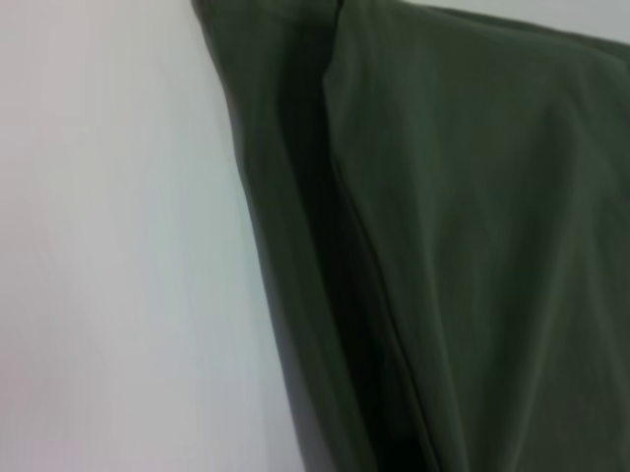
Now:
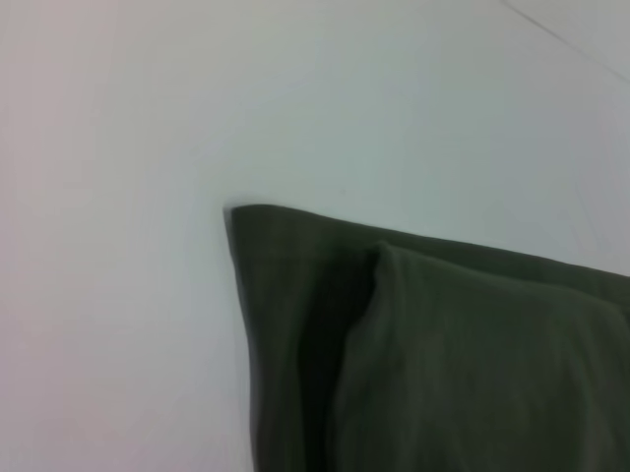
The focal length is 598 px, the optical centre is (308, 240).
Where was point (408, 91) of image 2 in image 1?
out of view
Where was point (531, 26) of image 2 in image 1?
out of view
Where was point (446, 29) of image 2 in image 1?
out of view
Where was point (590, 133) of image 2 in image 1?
out of view
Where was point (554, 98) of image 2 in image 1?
out of view
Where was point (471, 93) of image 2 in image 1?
out of view
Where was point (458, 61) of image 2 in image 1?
out of view
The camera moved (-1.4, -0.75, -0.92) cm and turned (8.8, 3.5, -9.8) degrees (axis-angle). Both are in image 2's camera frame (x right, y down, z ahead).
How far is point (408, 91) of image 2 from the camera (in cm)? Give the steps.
In image 1: out of view, so can't triangulate
Depth: about 30.7 cm
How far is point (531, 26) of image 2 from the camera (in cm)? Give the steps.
In image 1: out of view, so can't triangulate
Depth: about 42.9 cm
